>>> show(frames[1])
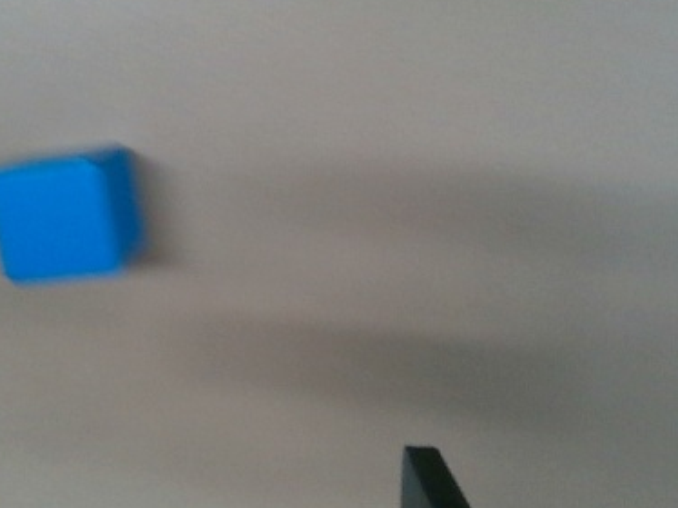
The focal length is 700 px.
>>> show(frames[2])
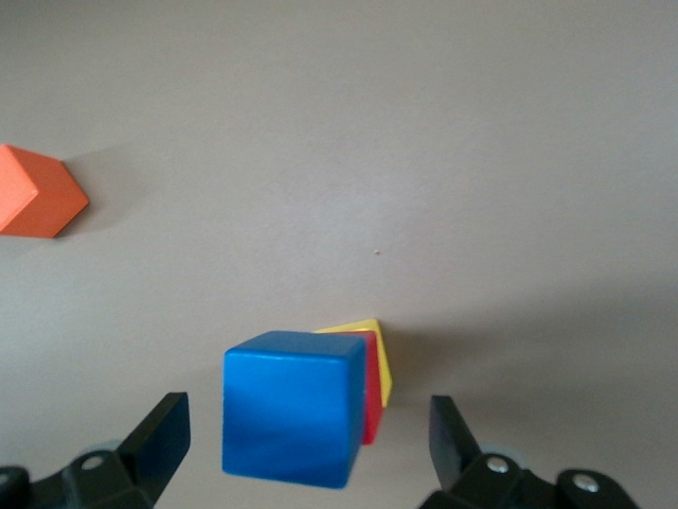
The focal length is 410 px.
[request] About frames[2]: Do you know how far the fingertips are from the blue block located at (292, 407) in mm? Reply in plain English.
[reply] Around 16 mm, I'd say.
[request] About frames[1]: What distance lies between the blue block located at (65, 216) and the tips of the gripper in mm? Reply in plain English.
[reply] Around 154 mm, I'd say.
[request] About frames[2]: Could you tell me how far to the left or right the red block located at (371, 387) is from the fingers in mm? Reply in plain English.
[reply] Just about 25 mm to the right.
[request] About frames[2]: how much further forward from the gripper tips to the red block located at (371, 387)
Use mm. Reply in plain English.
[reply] Roughly 32 mm ahead of the tips.
